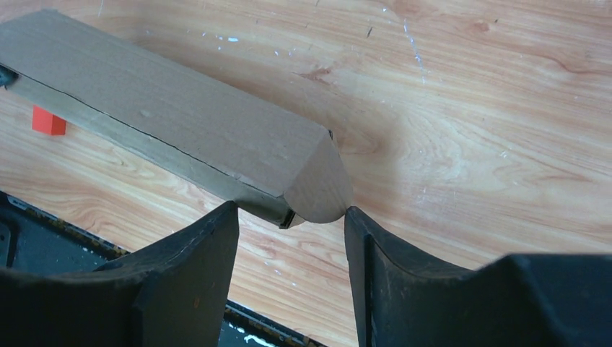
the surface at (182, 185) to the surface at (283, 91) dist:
5 inches
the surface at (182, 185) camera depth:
11 inches
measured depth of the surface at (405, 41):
8 inches
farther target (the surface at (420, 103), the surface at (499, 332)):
The surface at (420, 103)
